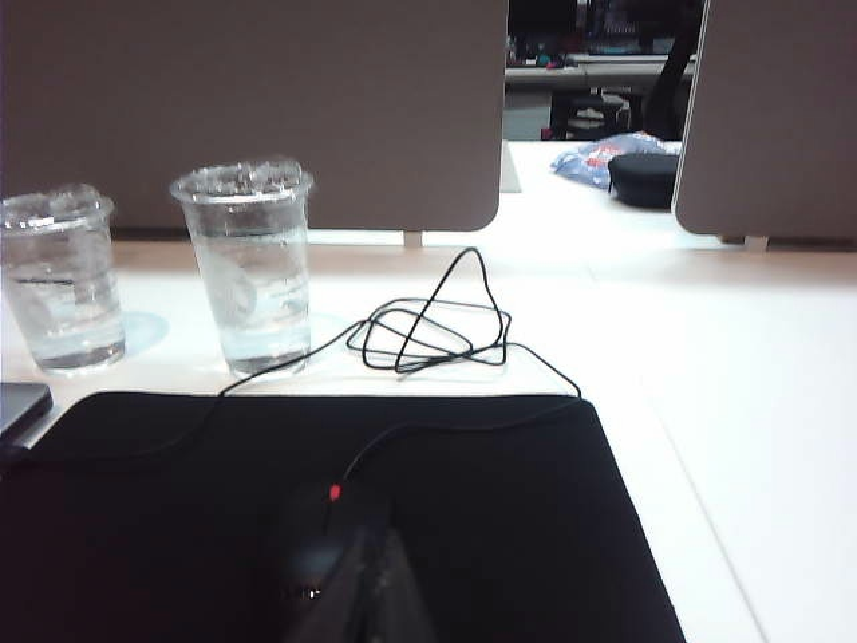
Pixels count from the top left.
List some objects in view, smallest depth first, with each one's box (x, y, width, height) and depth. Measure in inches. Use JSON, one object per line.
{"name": "black computer mouse", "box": [266, 481, 125, 142], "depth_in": 11.5}
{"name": "black mouse pad", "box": [0, 394, 684, 249], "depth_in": 12.4}
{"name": "clear plastic cup", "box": [170, 157, 143, 218], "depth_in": 15.7}
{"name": "clear plastic cup", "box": [1, 184, 124, 187], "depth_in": 17.0}
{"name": "black cable", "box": [15, 246, 567, 234], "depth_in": 19.3}
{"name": "gray laptop", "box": [3, 0, 503, 232], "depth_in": 25.8}
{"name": "gray laptop", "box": [674, 0, 183, 240], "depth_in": 25.8}
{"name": "black pouch", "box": [608, 153, 71, 56], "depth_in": 34.4}
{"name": "plastic bag", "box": [550, 131, 118, 59], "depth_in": 41.6}

